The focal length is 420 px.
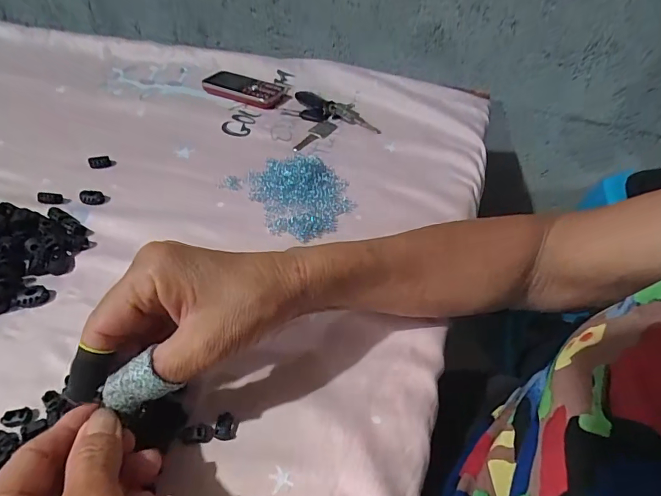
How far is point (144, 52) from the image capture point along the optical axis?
0.68 meters

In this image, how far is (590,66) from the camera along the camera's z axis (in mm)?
629

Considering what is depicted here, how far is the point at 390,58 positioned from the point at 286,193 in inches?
19.76

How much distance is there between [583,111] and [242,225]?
0.60 metres

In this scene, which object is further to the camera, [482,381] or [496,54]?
[496,54]

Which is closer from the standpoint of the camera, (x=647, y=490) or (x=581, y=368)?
(x=647, y=490)

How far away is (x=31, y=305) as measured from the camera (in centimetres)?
32.7

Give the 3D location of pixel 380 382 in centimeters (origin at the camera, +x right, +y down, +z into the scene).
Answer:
(3.4, 9.3, 28.6)

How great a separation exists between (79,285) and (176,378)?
0.18 meters

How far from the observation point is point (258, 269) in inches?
9.34

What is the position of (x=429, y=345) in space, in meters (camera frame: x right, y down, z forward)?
(0.074, 0.072, 0.308)

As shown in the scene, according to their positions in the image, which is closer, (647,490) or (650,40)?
(647,490)

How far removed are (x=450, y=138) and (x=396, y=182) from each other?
0.12 meters

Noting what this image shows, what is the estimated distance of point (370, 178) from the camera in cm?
45.7

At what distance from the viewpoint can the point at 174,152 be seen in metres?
0.49

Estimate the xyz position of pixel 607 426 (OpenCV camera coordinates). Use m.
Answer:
(0.118, 0.076, 0.177)

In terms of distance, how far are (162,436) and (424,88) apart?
54.1cm

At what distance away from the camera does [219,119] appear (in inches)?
21.24

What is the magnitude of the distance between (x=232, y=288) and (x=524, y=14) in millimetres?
654

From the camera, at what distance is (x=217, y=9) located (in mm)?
840

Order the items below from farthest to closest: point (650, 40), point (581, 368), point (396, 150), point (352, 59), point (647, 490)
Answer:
point (352, 59) → point (650, 40) → point (396, 150) → point (581, 368) → point (647, 490)

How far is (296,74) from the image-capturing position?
640 mm

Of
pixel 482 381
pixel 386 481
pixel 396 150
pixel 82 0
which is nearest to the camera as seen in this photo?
pixel 386 481
